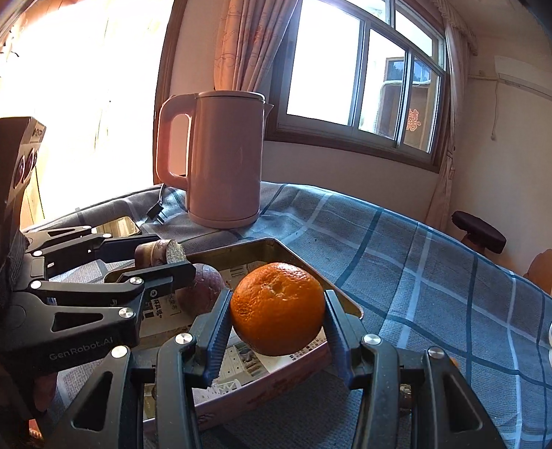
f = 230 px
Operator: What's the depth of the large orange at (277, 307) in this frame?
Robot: 3.5 inches
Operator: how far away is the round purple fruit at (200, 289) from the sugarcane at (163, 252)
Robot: 2.2 inches
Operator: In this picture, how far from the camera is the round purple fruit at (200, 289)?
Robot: 7.0 inches
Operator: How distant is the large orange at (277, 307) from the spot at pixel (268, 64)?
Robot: 40.6 inches
